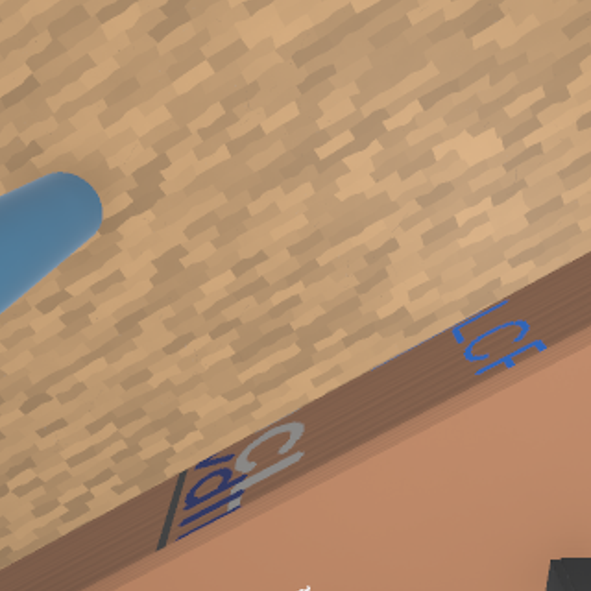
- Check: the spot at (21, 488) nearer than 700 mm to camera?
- nope
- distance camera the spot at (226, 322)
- 923 mm
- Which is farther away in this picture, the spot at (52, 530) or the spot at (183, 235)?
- the spot at (52, 530)
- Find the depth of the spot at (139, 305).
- 918 mm
